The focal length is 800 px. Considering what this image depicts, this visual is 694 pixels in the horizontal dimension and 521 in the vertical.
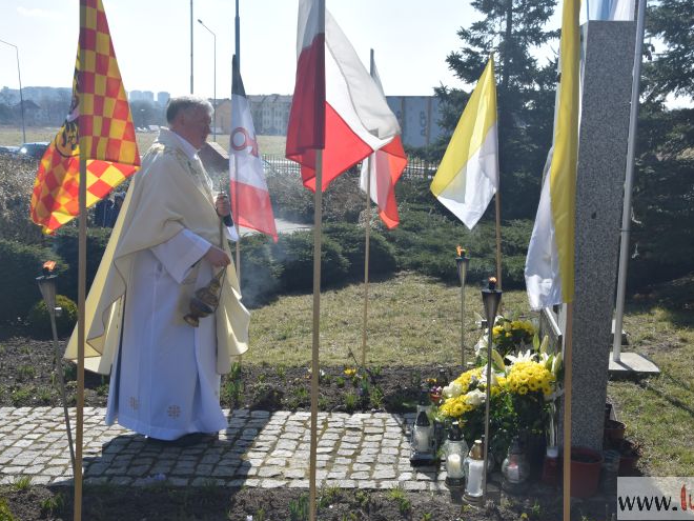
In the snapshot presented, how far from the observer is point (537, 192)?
56.2 feet

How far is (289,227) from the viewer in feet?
70.7

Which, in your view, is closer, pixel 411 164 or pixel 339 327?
pixel 339 327

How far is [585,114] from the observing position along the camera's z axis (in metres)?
4.99

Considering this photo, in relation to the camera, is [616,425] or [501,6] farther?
[501,6]

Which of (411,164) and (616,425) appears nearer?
(616,425)

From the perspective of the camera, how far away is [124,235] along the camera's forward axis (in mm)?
5632

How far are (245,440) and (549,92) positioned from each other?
1445cm

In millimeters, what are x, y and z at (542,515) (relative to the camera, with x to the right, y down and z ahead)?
(1136, 1482, 4635)

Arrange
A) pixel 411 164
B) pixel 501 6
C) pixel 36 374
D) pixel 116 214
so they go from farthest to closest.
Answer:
pixel 411 164
pixel 501 6
pixel 116 214
pixel 36 374

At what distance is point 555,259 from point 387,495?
1864 mm

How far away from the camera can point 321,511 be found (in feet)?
15.6

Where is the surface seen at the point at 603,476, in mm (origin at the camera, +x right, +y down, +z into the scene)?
(1621, 1365, 5027)

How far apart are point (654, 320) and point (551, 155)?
6475mm

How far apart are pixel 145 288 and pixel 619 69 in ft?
11.6

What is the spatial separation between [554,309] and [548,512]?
2279mm

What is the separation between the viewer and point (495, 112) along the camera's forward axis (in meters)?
6.45

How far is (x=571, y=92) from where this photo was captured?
3.78 metres

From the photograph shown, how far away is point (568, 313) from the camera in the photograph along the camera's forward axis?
4142 mm

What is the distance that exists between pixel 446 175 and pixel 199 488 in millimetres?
3291

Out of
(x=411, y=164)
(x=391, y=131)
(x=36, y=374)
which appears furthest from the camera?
(x=411, y=164)

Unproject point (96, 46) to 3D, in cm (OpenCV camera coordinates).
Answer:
(-131, -112, 422)

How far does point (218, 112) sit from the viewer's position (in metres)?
49.3
